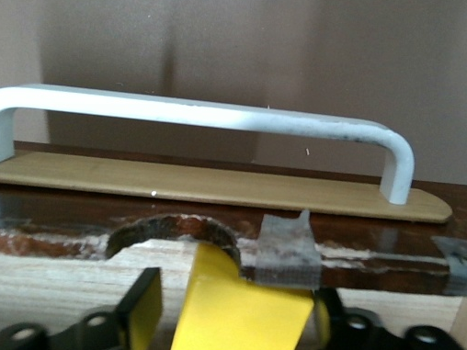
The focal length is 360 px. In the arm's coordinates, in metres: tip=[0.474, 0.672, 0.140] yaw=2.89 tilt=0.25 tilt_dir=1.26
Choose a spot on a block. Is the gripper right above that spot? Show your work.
Block: at (238, 321)
Spot straight below the gripper: (239, 286)
Gap right in the image ≈ 0.001 m
Gap up in the image ≈ 0.004 m
Image right, in the arm's axes = (cos(yaw), sin(yaw)) = (cos(2.89), sin(2.89)) = (-0.969, 0.249)
Image up, in the arm's axes = (-sin(yaw), cos(yaw)) = (-0.249, -0.969)
Move = gap right × image right + gap up × image up = 0.001 × (-0.969, 0.249) + 0.004 × (-0.249, -0.969) = (-0.002, -0.004) m
New position = tip + move = (0.474, 0.672) + (-0.002, -0.004) = (0.472, 0.668) m
Distance to move = √((-0.002)² + (-0.004)²) = 0.004 m
Lined up (within 0.02 m)? 0.004 < 0.02, so yes
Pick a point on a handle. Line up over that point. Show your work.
Handle: at (197, 115)
Spot straight below the gripper: (239, 286)
Gap right in the image ≈ -0.013 m
Gap up in the image ≈ 0.081 m
Image right, in the arm's axes = (cos(yaw), sin(yaw)) = (cos(2.89), sin(2.89)) = (-0.969, 0.249)
Image up, in the arm's axes = (-sin(yaw), cos(yaw)) = (-0.249, -0.969)
Move = gap right × image right + gap up × image up = -0.013 × (-0.969, 0.249) + 0.081 × (-0.249, -0.969) = (-0.008, -0.082) m
New position = tip + move = (0.474, 0.672) + (-0.008, -0.082) = (0.466, 0.590) m
Distance to move = √((-0.008)² + (-0.082)²) = 0.082 m
Lined up to begin with (within 0.02 m)? 0.082 ≥ 0.02, so no
